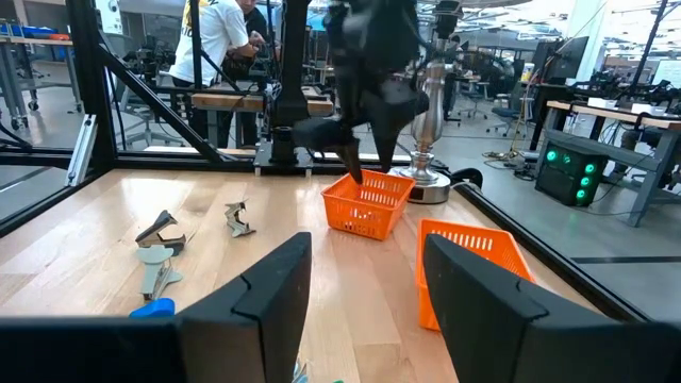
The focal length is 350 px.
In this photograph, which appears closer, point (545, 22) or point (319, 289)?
point (319, 289)

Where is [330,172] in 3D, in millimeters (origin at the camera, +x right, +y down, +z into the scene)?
(-19, -39, 769)

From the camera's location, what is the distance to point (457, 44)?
611 millimetres

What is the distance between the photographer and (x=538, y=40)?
12.021 ft

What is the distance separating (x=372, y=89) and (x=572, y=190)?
3206mm

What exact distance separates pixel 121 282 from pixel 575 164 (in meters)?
3.389

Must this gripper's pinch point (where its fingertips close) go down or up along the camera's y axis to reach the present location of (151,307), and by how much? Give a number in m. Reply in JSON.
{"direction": "down", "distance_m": 0.087}

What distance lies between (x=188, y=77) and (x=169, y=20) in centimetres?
218.1

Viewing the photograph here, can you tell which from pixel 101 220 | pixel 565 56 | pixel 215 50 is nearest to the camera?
pixel 101 220

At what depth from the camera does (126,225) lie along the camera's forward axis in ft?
1.611

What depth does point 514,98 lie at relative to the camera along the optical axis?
416.4 centimetres

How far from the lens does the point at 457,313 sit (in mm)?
82

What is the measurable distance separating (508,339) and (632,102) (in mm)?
3833

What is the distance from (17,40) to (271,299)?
553.6cm

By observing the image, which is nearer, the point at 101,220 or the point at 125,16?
the point at 101,220

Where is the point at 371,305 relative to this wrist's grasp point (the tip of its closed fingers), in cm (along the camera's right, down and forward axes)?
(2.4, 10.4, 25.9)

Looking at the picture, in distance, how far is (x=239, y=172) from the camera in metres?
0.739

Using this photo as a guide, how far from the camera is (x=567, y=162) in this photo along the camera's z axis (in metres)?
2.986

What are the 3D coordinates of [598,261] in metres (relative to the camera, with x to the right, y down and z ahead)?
(1.636, 0.446, 2.162)

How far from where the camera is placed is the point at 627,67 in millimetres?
3332

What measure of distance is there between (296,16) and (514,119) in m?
4.414

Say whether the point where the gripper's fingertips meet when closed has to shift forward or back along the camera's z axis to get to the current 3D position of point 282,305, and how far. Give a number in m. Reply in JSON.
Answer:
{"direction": "back", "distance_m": 0.037}

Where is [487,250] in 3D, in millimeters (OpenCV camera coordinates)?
(187, 75, 434)

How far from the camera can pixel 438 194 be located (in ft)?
2.116

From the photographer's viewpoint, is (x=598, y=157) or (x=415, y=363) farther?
(x=598, y=157)

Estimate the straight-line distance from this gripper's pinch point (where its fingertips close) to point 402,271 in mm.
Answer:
342

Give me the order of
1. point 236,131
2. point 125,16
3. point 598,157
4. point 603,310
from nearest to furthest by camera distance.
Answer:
point 603,310 → point 236,131 → point 598,157 → point 125,16
